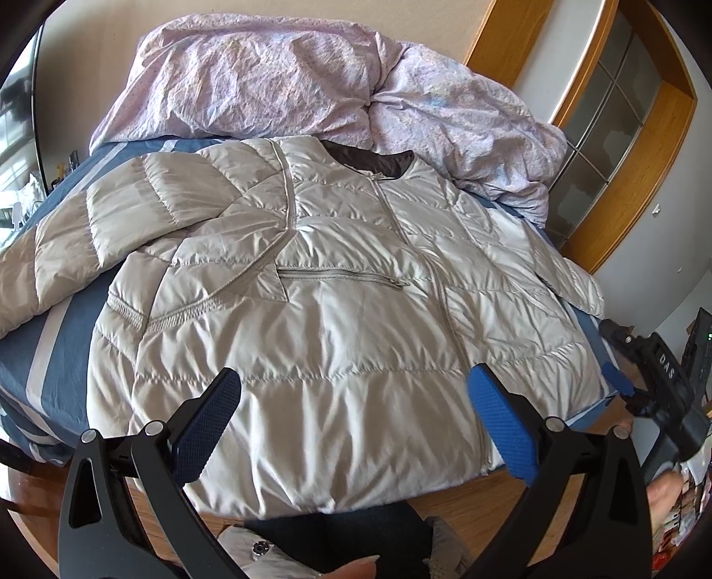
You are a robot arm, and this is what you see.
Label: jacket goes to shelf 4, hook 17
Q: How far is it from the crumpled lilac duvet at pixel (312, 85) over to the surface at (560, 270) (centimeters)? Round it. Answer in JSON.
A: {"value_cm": 64}
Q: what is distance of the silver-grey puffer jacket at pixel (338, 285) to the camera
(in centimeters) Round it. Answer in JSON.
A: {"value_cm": 23}
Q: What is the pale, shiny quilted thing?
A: It is a puffer jacket laid out flat.
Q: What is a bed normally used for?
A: Sleeping and resting.
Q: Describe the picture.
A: A pale quilted jacket is spread out on a blue striped bed with crumpled lilac bedding behind it, seen between black gripper fingers with blue pads.
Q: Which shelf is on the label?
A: Shelf 4
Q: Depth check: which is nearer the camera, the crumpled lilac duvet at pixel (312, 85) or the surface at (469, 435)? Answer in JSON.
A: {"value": "surface at (469, 435)"}
